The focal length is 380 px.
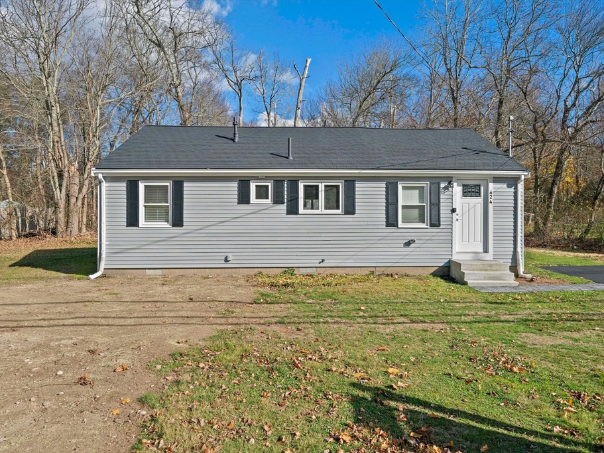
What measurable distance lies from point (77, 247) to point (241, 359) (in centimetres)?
1511

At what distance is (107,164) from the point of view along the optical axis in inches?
411

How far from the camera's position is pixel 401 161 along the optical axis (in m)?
10.8

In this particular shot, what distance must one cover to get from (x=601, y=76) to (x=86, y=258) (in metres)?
24.0

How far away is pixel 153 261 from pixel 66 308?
3.63 meters

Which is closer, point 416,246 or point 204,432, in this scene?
point 204,432

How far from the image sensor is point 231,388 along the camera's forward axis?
375 cm

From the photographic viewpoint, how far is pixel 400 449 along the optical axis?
9.03 ft

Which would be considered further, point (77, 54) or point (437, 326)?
point (77, 54)

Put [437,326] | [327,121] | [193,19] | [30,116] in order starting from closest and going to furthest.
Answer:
[437,326] < [30,116] < [193,19] < [327,121]

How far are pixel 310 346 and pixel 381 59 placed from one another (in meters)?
25.4

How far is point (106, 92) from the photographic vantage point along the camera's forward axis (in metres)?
22.9

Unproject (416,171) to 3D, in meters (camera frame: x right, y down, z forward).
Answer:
(3.13, -1.50, 10.39)

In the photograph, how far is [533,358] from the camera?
445 cm

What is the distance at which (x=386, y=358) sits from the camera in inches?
177

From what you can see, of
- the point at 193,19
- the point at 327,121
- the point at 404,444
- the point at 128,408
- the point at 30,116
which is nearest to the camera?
the point at 404,444

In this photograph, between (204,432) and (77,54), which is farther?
(77,54)

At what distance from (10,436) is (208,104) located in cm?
2790

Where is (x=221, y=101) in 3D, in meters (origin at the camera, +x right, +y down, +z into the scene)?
(-6.50, -10.20, 31.51)

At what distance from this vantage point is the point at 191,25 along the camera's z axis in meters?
23.0

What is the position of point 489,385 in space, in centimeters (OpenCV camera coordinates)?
(187, 157, 376)

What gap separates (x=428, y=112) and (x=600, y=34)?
367 inches

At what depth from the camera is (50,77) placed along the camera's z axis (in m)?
19.5
